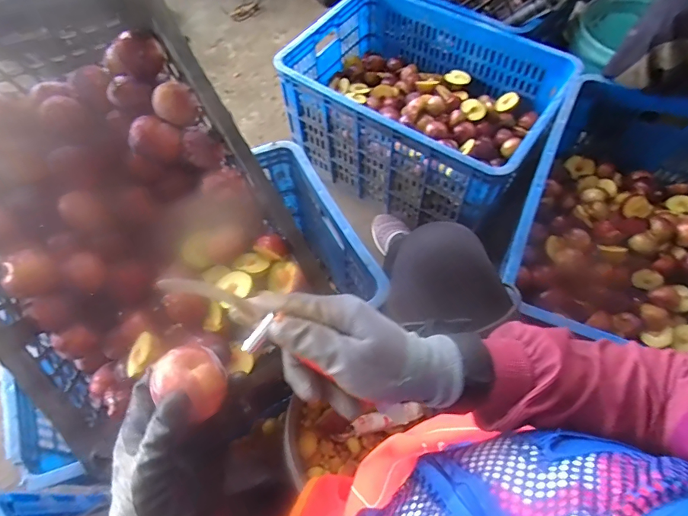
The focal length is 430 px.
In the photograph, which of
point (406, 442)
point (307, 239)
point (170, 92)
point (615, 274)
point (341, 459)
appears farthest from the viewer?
point (307, 239)

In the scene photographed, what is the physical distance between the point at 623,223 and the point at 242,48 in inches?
47.83

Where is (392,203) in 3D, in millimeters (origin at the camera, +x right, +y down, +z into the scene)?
(116, -133, 1042)

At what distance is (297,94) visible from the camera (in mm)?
912

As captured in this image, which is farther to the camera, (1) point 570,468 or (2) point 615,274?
(2) point 615,274

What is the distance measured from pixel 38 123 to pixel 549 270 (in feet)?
2.758

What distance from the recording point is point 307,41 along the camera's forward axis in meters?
0.952

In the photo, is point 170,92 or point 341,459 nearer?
point 170,92

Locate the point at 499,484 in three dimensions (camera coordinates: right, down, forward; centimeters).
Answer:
(9.7, 14.0, 27.0)

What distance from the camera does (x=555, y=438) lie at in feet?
0.961

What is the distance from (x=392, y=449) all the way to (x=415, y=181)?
579mm

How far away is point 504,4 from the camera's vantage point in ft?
3.365

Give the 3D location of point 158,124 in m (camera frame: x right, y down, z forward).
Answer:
(-0.235, -0.169, 0.541)

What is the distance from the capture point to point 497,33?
3.023 feet

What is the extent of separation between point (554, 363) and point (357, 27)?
101.2cm

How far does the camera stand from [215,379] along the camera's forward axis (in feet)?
1.029

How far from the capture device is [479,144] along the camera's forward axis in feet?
3.038

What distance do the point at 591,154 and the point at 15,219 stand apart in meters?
1.124

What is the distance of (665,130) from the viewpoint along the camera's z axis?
873 millimetres

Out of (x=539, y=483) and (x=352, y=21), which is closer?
(x=539, y=483)

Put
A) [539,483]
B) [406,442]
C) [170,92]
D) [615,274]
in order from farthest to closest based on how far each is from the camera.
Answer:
[615,274] > [170,92] > [406,442] > [539,483]

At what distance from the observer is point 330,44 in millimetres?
1027

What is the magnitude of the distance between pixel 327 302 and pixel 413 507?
151 millimetres
